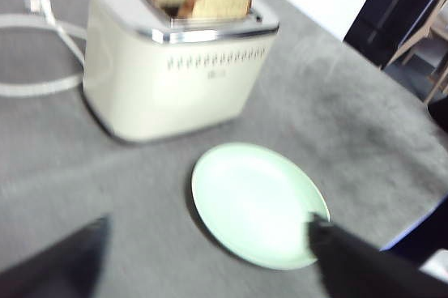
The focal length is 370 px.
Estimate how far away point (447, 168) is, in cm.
75.2
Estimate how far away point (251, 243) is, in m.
0.465
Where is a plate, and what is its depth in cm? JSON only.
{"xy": [255, 199], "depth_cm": 52.2}
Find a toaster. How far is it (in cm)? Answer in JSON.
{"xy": [165, 75], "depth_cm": 44.4}
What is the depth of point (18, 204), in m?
0.416
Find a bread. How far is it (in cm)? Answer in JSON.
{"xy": [215, 0], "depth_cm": 44.6}
